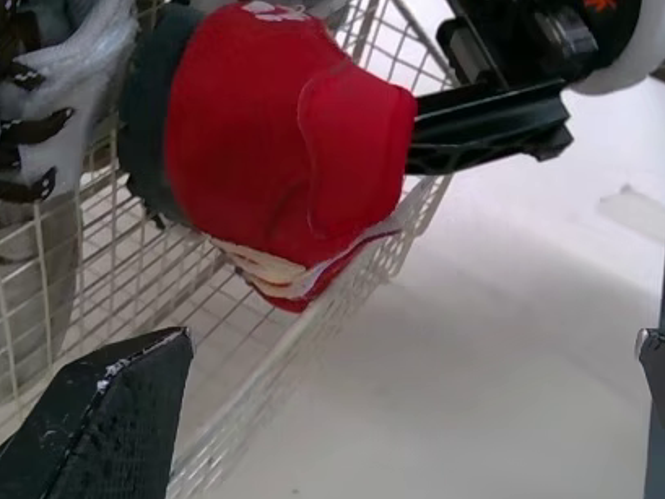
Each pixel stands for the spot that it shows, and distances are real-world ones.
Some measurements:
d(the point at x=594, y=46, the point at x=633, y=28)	1.5 centimeters.
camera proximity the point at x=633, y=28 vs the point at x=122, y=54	The point at x=122, y=54.
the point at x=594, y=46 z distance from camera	17.7 centimeters.
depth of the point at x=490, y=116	18.1 centimeters.
